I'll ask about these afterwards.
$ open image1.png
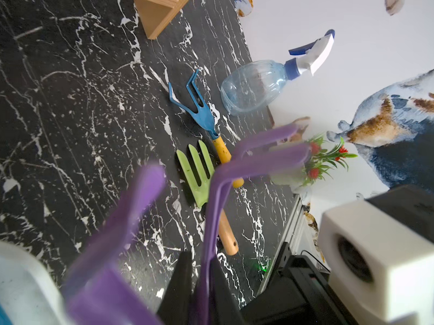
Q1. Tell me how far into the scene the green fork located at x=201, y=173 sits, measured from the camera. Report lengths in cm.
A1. Around 28.8 centimetres.

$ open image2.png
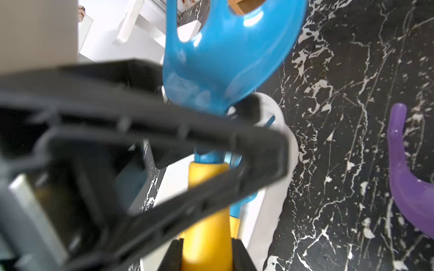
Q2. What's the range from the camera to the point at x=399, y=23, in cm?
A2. Around 20.2 centimetres.

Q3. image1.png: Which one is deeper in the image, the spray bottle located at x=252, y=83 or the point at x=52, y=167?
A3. The spray bottle located at x=252, y=83.

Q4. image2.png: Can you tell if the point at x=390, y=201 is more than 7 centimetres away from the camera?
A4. Yes.

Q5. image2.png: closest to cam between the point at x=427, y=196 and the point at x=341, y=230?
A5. The point at x=427, y=196.

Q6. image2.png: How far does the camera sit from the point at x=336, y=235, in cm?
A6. Around 17.4 centimetres.

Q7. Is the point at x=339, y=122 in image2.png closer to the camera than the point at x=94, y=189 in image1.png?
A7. No.

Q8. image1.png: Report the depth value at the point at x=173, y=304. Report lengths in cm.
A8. Around 6.1 centimetres.

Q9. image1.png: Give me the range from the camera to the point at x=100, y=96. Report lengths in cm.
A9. Around 18.9 centimetres.

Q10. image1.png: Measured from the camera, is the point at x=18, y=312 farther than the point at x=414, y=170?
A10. No.

